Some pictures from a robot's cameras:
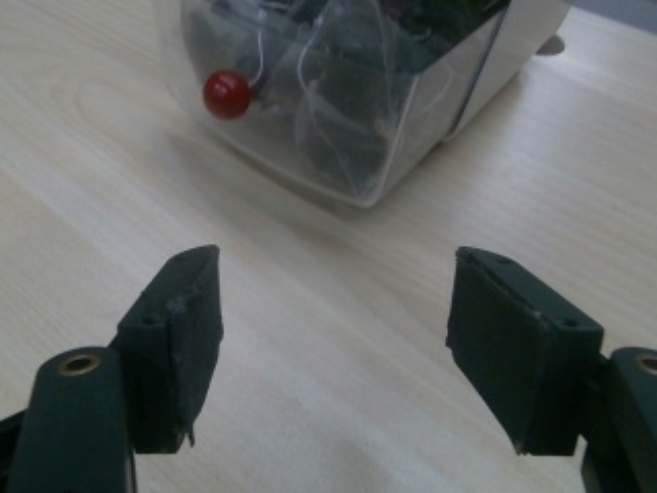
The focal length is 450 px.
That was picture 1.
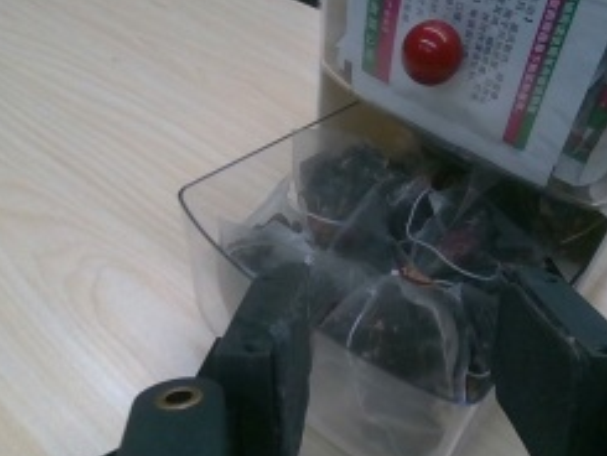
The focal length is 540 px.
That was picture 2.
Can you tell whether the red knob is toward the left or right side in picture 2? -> right
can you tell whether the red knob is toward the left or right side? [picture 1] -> left
